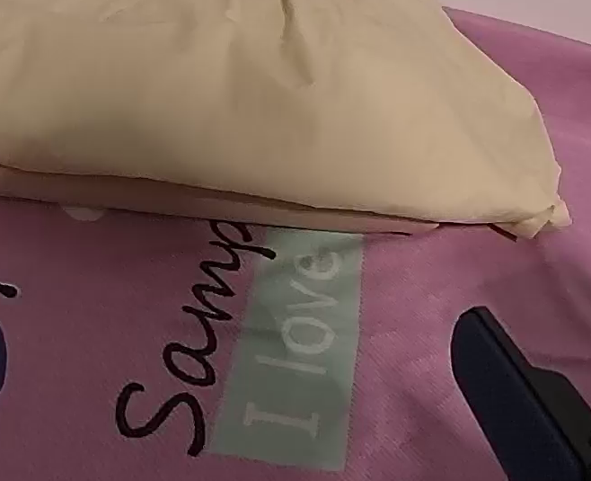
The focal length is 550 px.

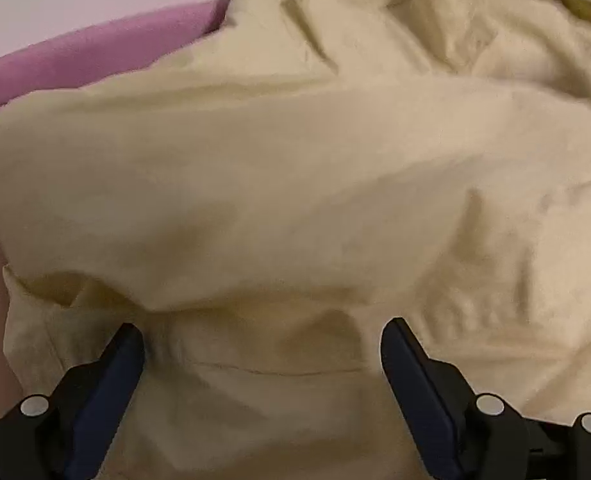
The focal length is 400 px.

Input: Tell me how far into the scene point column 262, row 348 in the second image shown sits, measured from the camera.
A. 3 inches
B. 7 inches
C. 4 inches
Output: C
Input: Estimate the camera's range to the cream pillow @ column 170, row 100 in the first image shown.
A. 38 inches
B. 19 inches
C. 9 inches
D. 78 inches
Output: C
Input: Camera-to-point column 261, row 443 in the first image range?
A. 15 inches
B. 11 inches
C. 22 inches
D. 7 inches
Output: D
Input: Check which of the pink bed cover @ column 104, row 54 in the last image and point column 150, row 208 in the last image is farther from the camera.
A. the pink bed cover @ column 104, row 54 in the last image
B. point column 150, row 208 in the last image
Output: A
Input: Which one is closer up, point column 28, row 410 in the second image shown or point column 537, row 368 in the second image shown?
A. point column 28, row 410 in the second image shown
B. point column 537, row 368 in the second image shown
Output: A
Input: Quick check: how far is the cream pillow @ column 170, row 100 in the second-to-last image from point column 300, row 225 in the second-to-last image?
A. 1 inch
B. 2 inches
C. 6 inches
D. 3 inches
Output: D
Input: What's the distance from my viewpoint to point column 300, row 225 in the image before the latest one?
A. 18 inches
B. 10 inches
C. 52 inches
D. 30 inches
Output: B
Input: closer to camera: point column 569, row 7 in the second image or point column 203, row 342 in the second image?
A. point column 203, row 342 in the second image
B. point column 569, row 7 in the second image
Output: A
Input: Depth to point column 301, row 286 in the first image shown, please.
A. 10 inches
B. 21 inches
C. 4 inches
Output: A
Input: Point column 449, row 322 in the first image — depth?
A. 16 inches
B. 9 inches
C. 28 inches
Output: B
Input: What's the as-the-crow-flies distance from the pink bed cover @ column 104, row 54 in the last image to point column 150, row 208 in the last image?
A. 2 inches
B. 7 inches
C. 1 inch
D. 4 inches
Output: B
